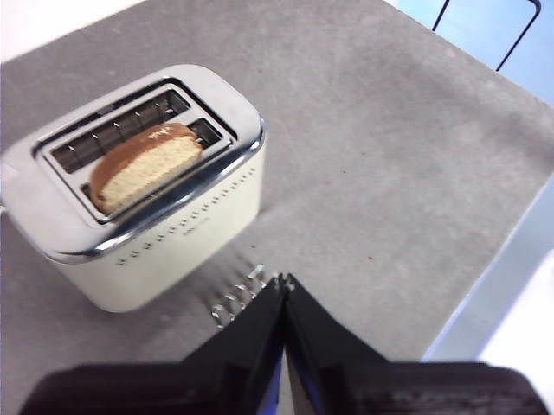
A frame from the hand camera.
the bread grip opening: 5 cm
length of the bread: 11 cm
the toaster width (real): 25 cm
the bread range from camera: 35 cm
line length the toaster near <124, 255> to the bread near <143, 162>: 9 cm
